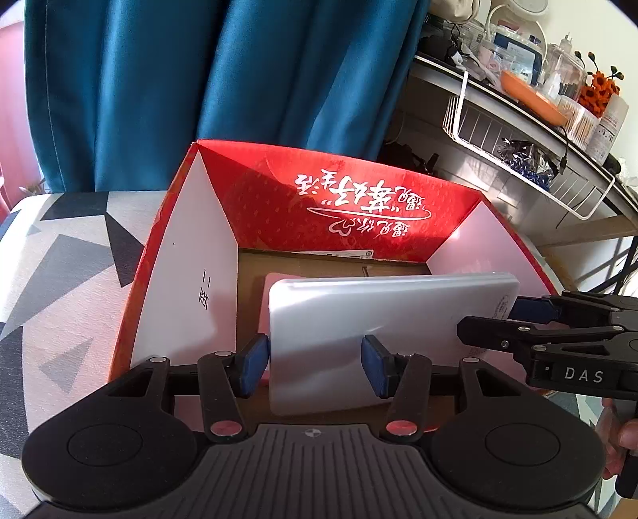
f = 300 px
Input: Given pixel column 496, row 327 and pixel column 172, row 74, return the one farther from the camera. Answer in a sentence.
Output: In this photo, of pixel column 496, row 327 and pixel column 172, row 74, the more distant one is pixel column 172, row 74.
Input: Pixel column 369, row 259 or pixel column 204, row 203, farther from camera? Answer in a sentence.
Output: From the camera's viewpoint, the farther of pixel column 369, row 259 and pixel column 204, row 203 is pixel column 369, row 259.
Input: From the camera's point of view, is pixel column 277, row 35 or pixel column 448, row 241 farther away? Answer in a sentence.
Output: Comparing pixel column 448, row 241 with pixel column 277, row 35, the object at greater depth is pixel column 448, row 241.
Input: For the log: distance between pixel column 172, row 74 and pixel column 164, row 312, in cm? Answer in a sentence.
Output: In the real scene, pixel column 172, row 74 and pixel column 164, row 312 are separated by 25.9 cm, point to point.
